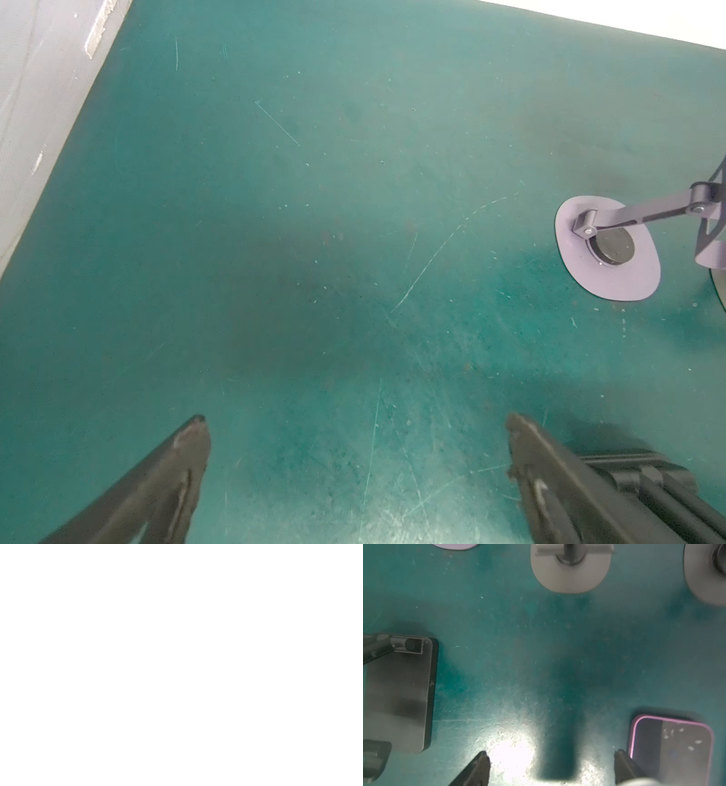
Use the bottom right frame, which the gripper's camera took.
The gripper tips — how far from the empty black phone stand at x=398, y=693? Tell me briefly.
approx 18.2 centimeters
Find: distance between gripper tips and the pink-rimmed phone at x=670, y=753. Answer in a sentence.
The gap is 14.0 centimeters.
